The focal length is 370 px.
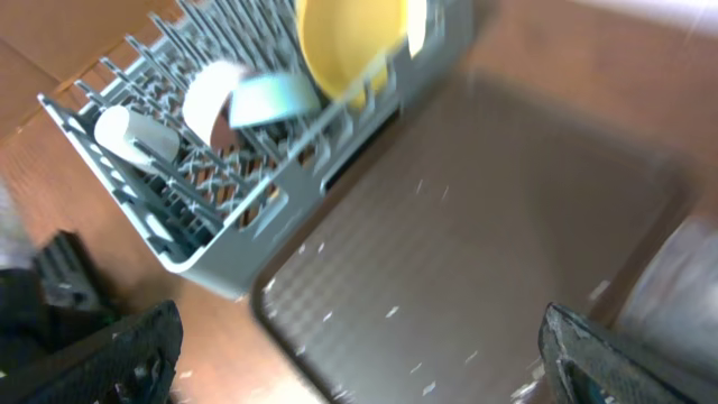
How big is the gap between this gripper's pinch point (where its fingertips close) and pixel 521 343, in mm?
295

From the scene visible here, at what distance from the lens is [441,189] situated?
1.366ft

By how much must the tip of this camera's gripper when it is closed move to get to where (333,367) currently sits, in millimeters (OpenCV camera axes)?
(-22, 134, 271)

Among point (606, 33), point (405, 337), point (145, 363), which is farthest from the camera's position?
point (606, 33)

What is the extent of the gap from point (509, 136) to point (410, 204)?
0.141 meters

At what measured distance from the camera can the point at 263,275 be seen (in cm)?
43.0

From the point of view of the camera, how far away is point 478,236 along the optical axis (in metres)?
0.382

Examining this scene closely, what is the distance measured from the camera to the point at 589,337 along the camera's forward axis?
2.98 inches

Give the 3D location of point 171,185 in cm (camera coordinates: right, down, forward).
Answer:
(-23.4, -1.9, 46.0)

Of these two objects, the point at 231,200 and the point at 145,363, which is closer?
the point at 145,363

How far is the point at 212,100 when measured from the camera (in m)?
0.411

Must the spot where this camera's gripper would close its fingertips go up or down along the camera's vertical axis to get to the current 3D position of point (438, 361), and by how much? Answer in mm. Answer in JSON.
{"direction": "down", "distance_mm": 117}

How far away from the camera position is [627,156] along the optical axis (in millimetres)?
373

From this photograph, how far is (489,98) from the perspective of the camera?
1.470 feet

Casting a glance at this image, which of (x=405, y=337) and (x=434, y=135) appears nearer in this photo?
(x=405, y=337)

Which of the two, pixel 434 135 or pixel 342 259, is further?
pixel 434 135

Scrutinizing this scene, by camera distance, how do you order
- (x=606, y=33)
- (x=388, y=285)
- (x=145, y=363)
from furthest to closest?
(x=606, y=33), (x=388, y=285), (x=145, y=363)

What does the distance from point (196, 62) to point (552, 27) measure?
22.02 inches

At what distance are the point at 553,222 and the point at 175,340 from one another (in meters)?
0.369

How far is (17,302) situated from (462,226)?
1.470 feet

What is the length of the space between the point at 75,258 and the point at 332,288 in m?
0.385

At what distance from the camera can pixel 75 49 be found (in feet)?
2.354

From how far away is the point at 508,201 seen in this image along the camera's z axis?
0.389 m

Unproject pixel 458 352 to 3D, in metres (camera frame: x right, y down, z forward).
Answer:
(0.096, 0.143, 0.340)

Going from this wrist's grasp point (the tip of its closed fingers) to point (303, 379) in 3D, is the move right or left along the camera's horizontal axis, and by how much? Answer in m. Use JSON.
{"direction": "left", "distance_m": 0.053}

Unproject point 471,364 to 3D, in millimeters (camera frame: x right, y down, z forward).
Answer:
(107, 151, 333)

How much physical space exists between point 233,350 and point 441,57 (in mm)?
431
